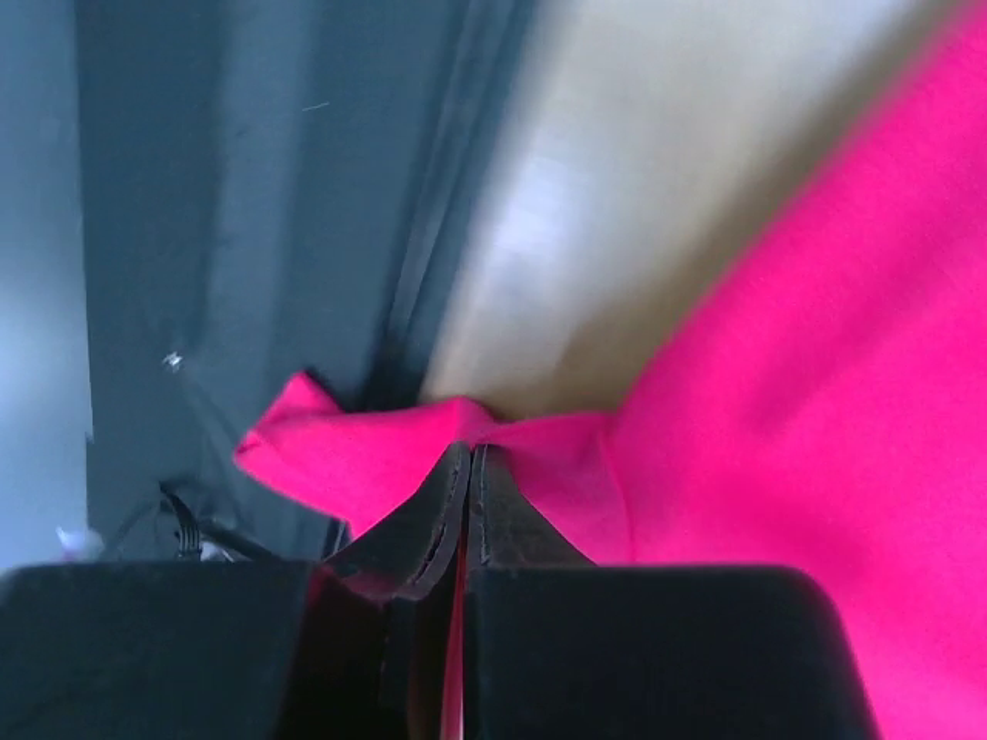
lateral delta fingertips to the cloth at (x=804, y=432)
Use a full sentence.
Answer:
The left-right offset of the cloth at (x=804, y=432) with respect to the end effector is 0.081 m to the right.
